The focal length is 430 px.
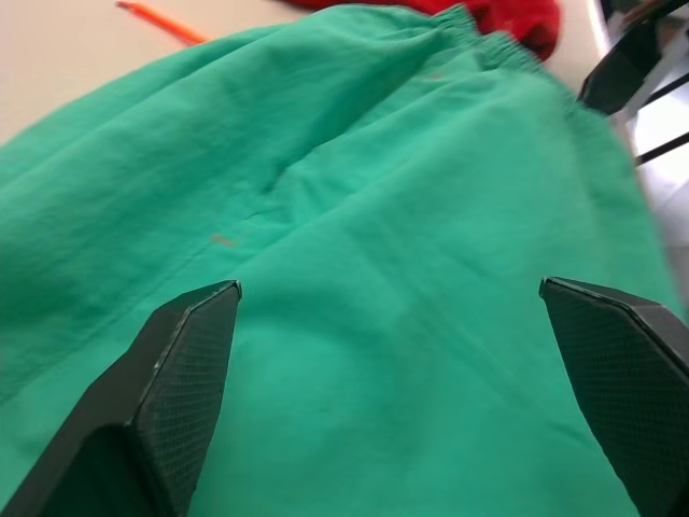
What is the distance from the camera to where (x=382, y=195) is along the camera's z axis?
13.2 cm

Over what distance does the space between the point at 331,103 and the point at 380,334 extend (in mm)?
95

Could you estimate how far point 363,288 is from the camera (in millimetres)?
118

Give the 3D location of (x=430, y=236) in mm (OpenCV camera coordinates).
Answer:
(27, -6, 131)

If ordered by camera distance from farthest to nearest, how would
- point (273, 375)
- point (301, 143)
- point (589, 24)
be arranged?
point (589, 24), point (301, 143), point (273, 375)

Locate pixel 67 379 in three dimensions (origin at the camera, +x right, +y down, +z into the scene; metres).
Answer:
(-0.071, 0.032, 0.109)

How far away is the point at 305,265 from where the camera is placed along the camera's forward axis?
0.386 ft

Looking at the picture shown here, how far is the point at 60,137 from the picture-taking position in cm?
12.6

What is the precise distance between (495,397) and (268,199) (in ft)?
0.314

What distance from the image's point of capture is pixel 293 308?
4.56 inches

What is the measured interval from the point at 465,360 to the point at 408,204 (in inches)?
2.04

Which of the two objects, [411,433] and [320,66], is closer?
[411,433]

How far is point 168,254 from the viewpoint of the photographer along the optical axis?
122 millimetres

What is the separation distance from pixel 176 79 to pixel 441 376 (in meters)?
0.132

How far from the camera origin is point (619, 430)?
0.073 meters

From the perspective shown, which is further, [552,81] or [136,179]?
[552,81]

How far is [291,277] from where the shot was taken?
0.117 metres

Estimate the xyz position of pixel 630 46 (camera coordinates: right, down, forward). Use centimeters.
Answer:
(17.3, -12.6, 24.9)

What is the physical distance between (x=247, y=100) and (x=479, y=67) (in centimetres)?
11.6

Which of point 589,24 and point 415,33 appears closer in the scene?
point 415,33

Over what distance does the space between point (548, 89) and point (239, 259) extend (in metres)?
0.153

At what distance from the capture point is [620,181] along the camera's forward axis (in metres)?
0.179

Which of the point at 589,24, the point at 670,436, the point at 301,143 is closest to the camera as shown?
the point at 670,436
